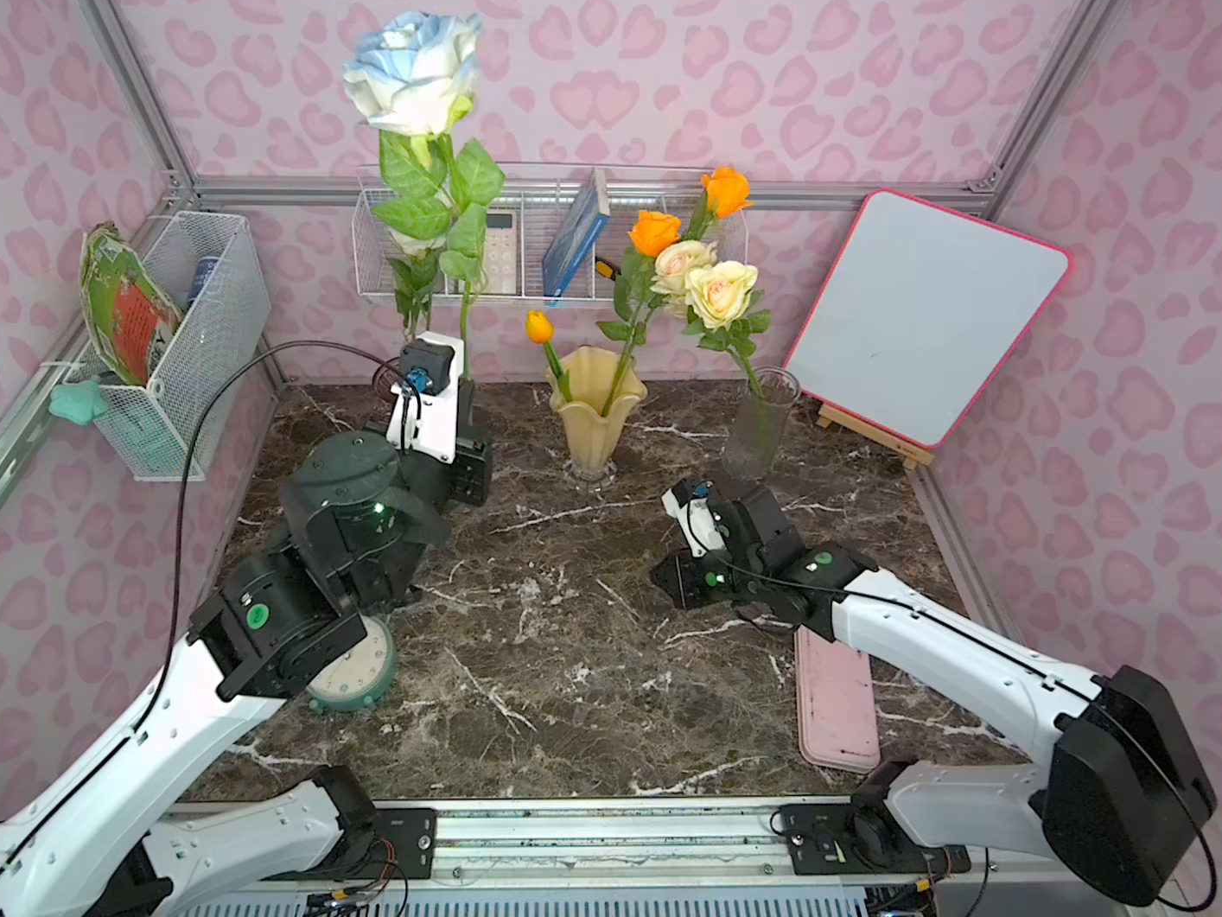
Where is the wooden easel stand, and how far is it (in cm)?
(911, 455), 108.0 cm
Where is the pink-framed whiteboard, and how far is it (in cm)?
(909, 323), 92.6 cm
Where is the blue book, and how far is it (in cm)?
(572, 245), 91.2 cm
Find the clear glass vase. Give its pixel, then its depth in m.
(771, 390), 1.002 m
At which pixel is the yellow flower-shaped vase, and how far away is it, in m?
(590, 431), 0.940 m
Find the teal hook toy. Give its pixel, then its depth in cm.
(80, 402), 63.7 cm
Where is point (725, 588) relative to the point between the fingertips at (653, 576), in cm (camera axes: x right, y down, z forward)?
5.7, -1.6, -13.1
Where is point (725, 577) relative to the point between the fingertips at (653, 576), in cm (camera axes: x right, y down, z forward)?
5.7, -2.8, -13.3
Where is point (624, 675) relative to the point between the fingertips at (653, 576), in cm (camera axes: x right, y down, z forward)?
-3.3, 14.4, 4.4
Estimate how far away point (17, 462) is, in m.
0.640
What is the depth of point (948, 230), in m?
0.913
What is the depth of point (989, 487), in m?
1.028
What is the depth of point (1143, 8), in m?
0.747
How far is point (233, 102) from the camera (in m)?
0.883
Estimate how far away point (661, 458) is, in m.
1.117
